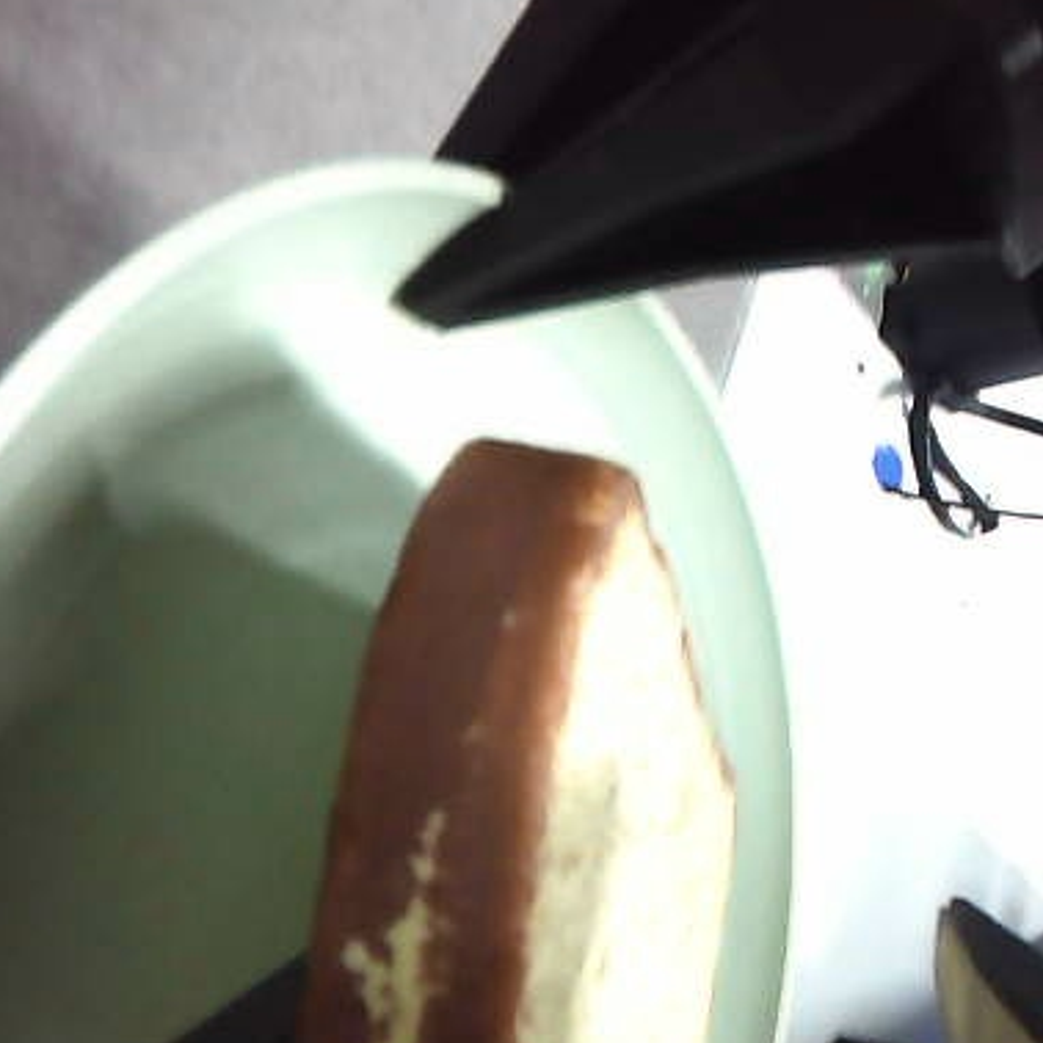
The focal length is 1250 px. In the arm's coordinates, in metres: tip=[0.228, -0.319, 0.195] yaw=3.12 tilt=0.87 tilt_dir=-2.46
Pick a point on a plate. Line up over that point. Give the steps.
Plate: at (100, 776)
Going straight down, the gripper lands at: (679, 939)
Offset right in the picture ≈ -0.038 m
Offset up in the picture ≈ 0.017 m
Picture right, in the arm's axes = (cos(yaw), sin(yaw)) = (cos(3.12), sin(3.12)) = (-1.000, 0.022)
Picture up, in the arm's axes = (-sin(yaw), cos(yaw)) = (-0.022, -1.000)
Move = offset right × picture right + offset up × picture up = -0.038 × (-1.000, 0.022) + 0.017 × (-0.022, -1.000) = (0.038, -0.018) m
Target = tip + move = (0.228, -0.319) + (0.038, -0.018) = (0.266, -0.337) m
Length of the move = √(0.038² + (-0.018)²) = 0.042 m
Lined up already (within 0.02 m)? 0.042 ≥ 0.02, so no
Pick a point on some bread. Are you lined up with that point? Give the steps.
Bread: at (514, 889)
Going straight down, the gripper lands at: (679, 939)
Offset right in the picture ≈ -0.038 m
Offset up in the picture ≈ 0.006 m
Picture right, in the arm's axes = (cos(yaw), sin(yaw)) = (cos(3.12), sin(3.12)) = (-1.000, 0.022)
Picture up, in the arm's axes = (-sin(yaw), cos(yaw)) = (-0.022, -1.000)
Move = offset right × picture right + offset up × picture up = -0.038 × (-1.000, 0.022) + 0.006 × (-0.022, -1.000) = (0.038, -0.007) m
Target = tip + move = (0.228, -0.319) + (0.038, -0.007) = (0.266, -0.326) m
Length of the move = √(0.038² + (-0.007)²) = 0.039 m
Lined up (within 0.02 m)? 0.039 ≥ 0.02, so no
